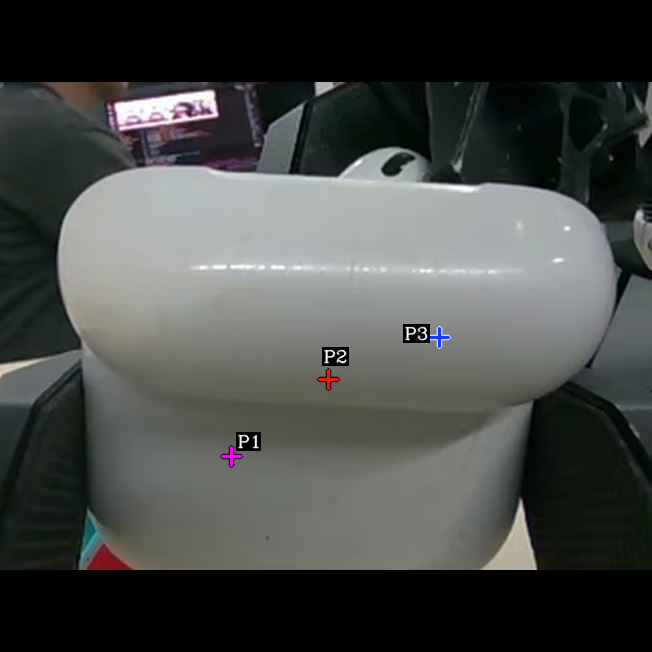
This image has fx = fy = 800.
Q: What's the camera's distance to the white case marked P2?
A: It's roughly 0.077 m from the lens.
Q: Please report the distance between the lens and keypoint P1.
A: Around 0.085 m.
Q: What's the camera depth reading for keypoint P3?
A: I'd say 0.075 m.
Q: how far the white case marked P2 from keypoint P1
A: That's roughly 0.016 m.
